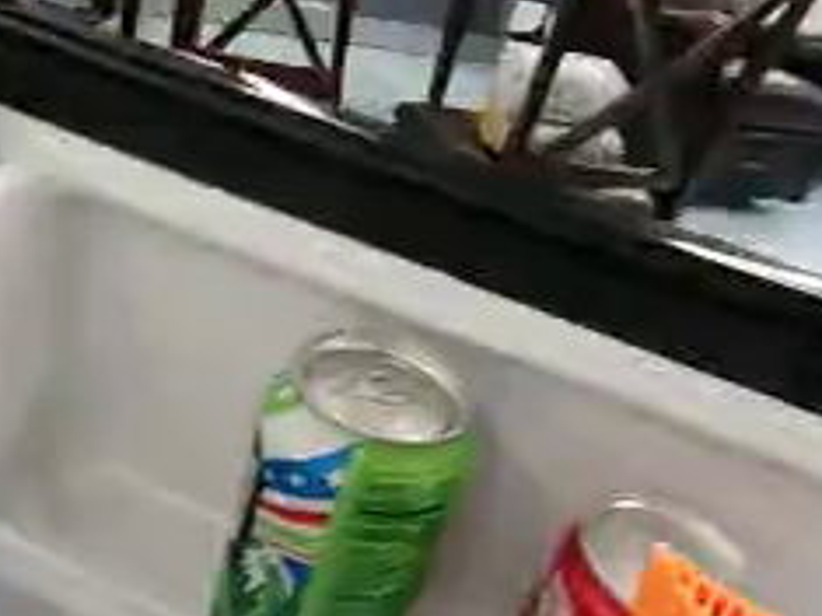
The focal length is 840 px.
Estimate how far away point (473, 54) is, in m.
3.70
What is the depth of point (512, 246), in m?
0.24
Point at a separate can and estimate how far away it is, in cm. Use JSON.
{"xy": [362, 460], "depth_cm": 22.3}
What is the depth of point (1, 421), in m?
0.30
